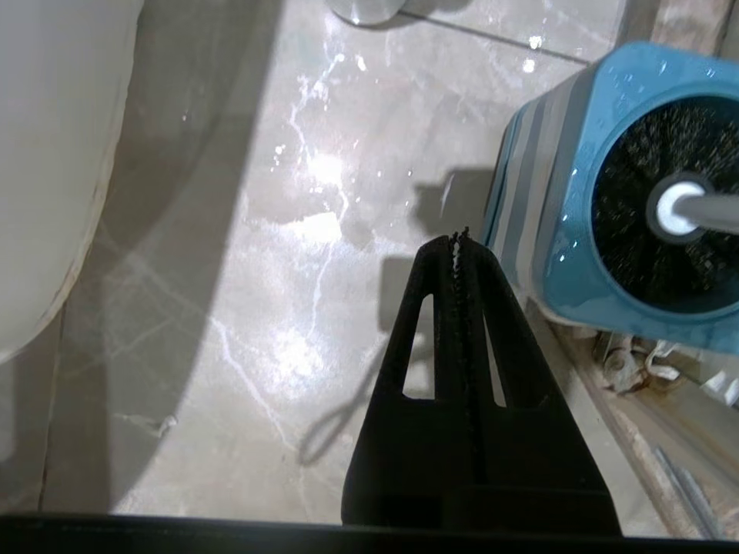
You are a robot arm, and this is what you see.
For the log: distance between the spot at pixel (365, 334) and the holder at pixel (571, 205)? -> 21.5 centimeters
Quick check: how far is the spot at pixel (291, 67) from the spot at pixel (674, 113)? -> 23.3 centimeters
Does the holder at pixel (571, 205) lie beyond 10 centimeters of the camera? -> yep
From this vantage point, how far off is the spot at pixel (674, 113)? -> 16.1 centimeters
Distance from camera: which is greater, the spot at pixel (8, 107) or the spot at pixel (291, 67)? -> the spot at pixel (291, 67)
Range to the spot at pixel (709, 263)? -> 17.1 centimeters
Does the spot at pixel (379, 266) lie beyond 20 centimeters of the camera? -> yep
